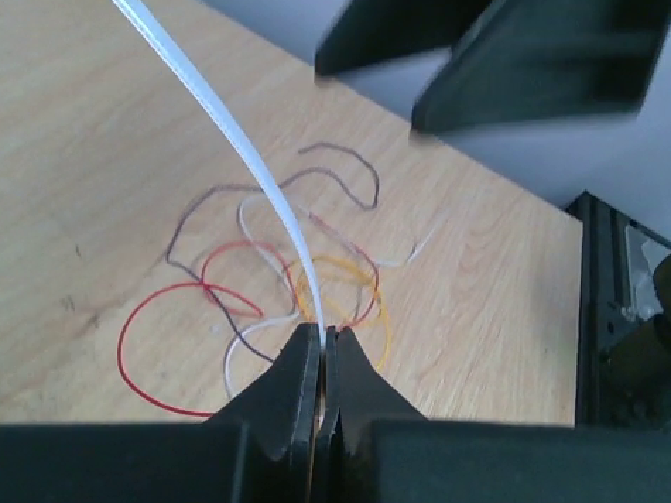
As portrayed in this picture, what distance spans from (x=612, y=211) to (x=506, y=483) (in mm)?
775

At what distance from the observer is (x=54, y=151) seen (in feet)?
1.37

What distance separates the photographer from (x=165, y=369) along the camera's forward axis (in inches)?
13.00

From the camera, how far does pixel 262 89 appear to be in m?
0.60

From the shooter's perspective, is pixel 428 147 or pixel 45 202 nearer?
pixel 45 202

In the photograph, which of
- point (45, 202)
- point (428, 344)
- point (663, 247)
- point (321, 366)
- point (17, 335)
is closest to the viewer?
point (321, 366)

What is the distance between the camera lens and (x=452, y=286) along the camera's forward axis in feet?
1.62

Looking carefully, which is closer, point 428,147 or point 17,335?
point 17,335

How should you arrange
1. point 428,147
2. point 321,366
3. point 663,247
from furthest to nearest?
point 663,247, point 428,147, point 321,366

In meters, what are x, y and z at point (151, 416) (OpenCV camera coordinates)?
(-0.104, 0.094, 0.307)

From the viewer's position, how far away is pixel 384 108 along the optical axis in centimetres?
74.3

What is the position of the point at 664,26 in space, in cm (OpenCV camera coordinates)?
(10.3, -7.0, 17.7)

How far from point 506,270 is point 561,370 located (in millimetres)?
112

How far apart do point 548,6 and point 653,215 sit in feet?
2.12

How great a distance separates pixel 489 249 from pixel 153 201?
12.73 inches

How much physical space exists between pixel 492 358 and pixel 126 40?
1.536ft

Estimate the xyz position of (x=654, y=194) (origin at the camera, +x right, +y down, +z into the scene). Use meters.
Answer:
(0.398, -0.071, 0.698)

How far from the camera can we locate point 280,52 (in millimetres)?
672

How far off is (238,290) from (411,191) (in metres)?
0.25

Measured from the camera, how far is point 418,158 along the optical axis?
624 mm

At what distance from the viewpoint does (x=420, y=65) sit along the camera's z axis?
2.304 ft

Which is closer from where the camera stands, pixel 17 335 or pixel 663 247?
pixel 17 335

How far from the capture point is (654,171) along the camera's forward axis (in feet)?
2.24
